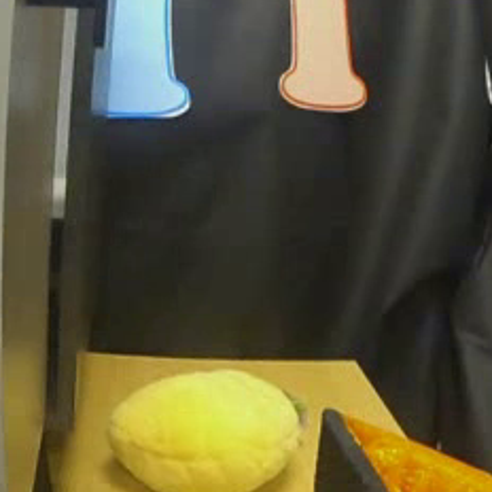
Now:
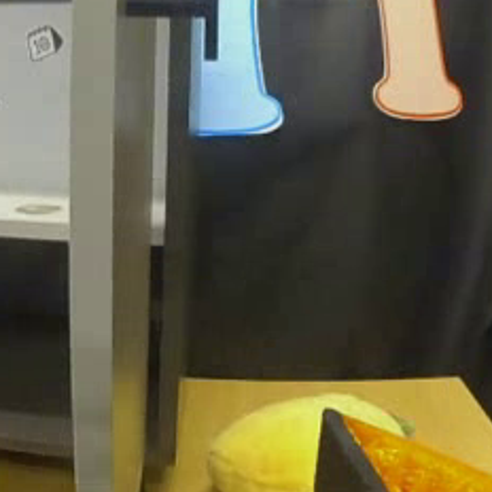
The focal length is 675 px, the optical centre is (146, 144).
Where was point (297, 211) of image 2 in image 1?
[200, 193]
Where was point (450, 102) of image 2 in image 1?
[355, 95]
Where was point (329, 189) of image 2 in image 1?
[232, 174]
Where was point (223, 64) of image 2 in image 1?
[131, 50]
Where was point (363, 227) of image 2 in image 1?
[263, 212]
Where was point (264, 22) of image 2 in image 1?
[176, 10]
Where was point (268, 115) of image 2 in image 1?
[175, 100]
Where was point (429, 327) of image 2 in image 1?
[327, 311]
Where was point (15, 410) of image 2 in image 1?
out of view
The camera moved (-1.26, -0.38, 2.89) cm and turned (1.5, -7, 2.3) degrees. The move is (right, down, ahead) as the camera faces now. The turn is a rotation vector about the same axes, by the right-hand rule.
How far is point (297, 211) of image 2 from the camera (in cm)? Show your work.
Match in image 1: (200, 193)
Lens distortion: too large to triangulate
Depth ≈ 90.3 cm
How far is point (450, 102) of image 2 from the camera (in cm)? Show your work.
Match in image 1: (355, 95)
Lens distortion: too large to triangulate
Depth ≈ 89.9 cm
